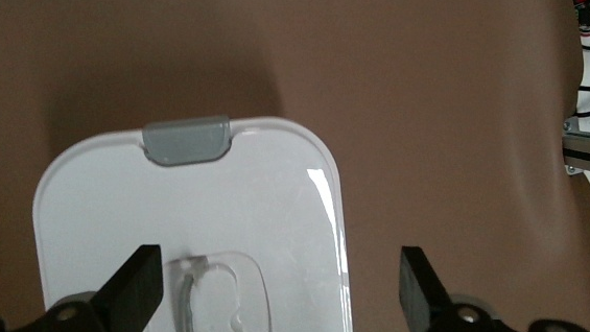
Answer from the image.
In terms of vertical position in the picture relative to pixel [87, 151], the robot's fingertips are further down.
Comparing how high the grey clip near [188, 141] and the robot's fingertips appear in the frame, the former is higher.
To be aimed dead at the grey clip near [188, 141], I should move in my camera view up.
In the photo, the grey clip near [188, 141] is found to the left of the gripper.
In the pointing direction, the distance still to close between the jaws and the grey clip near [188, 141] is 143 mm.
